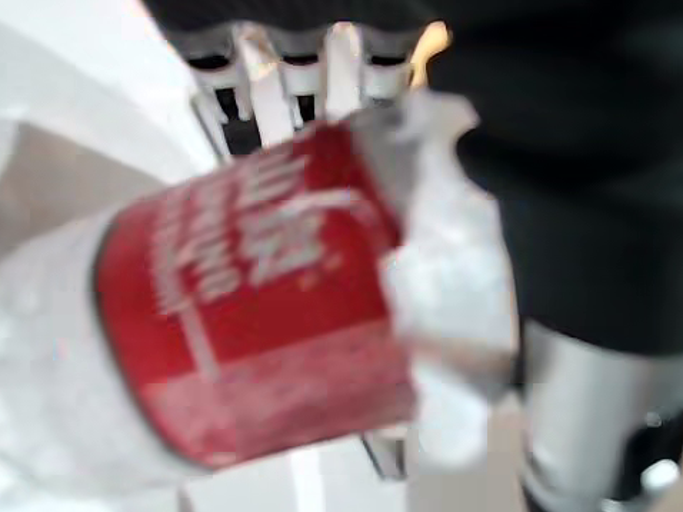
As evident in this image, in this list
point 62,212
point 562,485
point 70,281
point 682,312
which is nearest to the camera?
point 682,312

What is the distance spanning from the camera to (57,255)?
0.101 metres

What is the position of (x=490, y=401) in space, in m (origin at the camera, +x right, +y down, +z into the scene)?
(0.028, 0.027, 0.080)

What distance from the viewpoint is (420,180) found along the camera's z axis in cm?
7.7

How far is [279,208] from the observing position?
0.276 ft

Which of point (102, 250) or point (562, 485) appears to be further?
point (102, 250)

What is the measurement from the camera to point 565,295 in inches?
2.33

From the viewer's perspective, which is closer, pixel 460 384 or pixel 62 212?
pixel 460 384

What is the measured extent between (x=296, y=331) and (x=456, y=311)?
2.8 centimetres

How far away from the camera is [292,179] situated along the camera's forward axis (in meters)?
0.086

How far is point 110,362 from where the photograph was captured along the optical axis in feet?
0.288

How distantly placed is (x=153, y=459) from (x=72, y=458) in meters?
0.019

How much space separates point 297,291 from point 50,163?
12.9cm

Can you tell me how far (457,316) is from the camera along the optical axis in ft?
0.249

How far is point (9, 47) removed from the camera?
0.165 meters

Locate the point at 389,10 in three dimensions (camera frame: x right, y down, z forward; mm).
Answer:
(8, -39, 75)

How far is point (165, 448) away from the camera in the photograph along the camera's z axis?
9.2 centimetres

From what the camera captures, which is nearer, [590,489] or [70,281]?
[590,489]

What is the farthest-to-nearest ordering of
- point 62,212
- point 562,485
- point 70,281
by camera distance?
point 62,212, point 70,281, point 562,485

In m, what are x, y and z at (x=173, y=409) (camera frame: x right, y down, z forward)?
(-0.033, 0.030, 0.087)

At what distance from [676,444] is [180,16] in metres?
0.110

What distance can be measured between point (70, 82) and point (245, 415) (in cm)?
16.7

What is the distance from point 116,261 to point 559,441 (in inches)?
3.51
